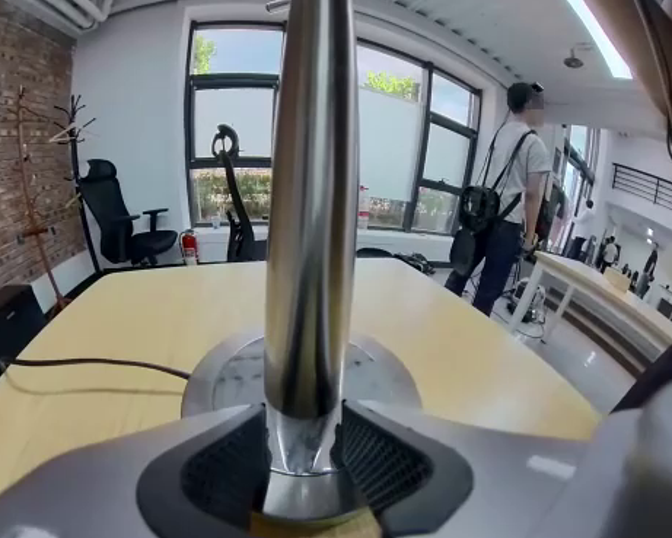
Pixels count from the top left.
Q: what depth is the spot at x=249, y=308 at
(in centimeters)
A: 25.7
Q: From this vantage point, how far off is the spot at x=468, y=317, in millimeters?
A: 290
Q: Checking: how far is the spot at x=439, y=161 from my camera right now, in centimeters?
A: 274.6
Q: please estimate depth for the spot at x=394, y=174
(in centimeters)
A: 261.3
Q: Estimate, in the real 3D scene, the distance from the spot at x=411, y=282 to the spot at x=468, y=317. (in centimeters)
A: 11.8
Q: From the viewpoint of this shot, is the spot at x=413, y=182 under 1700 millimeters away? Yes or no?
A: No
